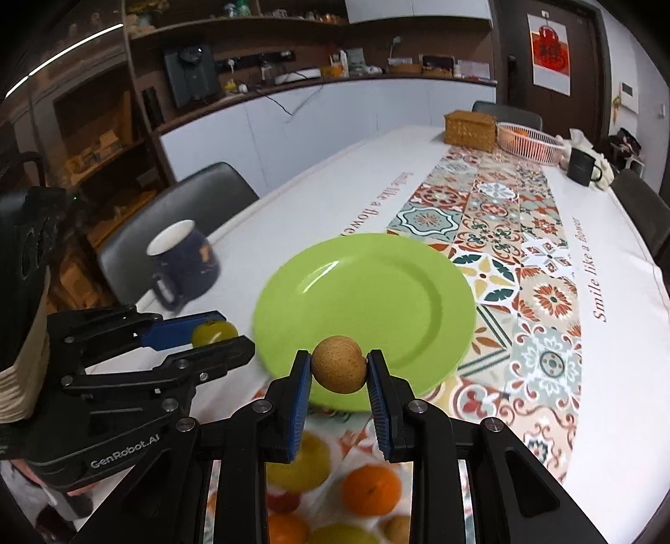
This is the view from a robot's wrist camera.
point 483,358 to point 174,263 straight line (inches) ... 14.1
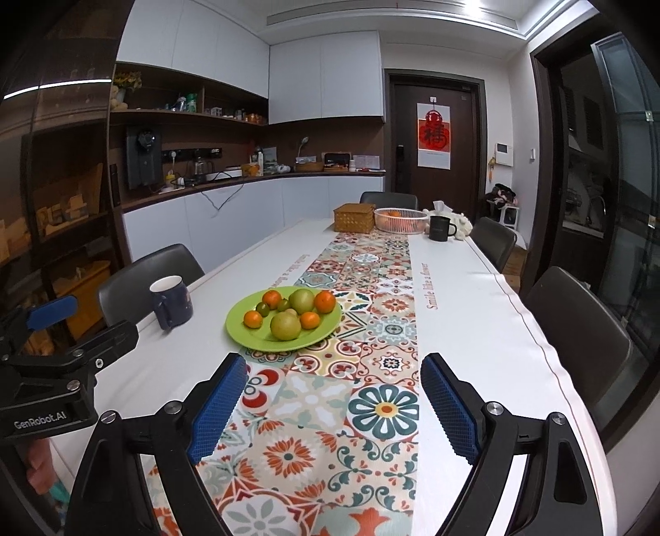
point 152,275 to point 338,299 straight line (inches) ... 20.2
